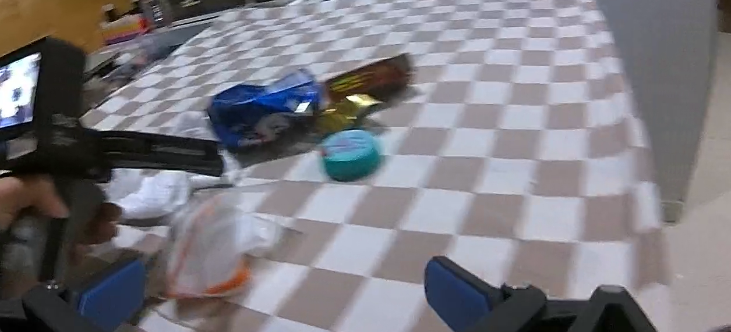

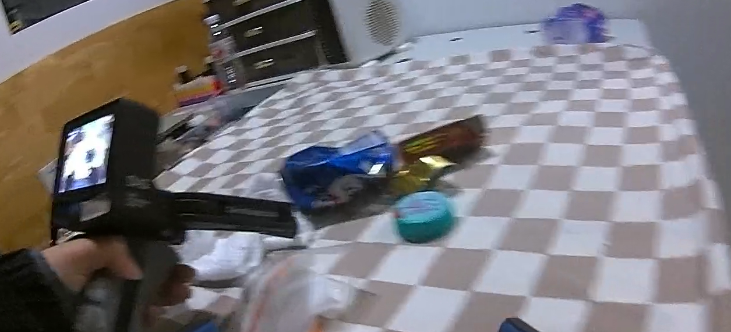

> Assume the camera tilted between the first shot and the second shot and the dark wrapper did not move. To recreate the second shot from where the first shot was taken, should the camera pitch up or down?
up
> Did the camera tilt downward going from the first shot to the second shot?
no
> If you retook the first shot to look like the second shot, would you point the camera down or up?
up
